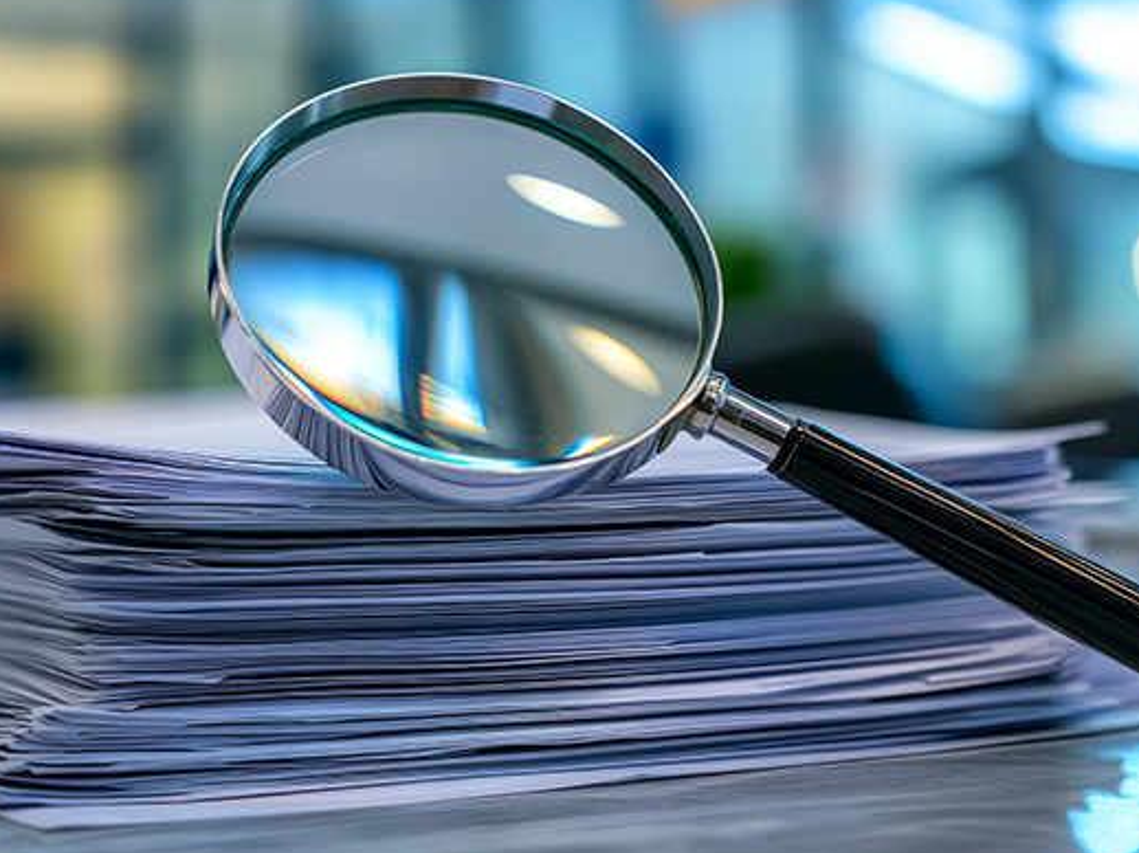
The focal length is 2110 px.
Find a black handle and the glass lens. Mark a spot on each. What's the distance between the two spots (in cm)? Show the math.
Black handle: at (1069, 590), depth ~ 34.4 cm
Glass lens: at (469, 284), depth ~ 37.2 cm
Gap across the image ~ 11.1 cm
Depth gap = 37.2 - 34.4 = 2.8 cm
Straight-line distance = sqrt(gap across the image**2 + depth gap**2) = sqrt(11.1**2 + 2.8**2) = 11.4 cm
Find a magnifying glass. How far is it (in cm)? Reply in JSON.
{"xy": [596, 357], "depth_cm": 37.0}
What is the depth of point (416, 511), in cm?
34.6
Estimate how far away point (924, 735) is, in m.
0.380
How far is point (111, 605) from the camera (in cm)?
32.6
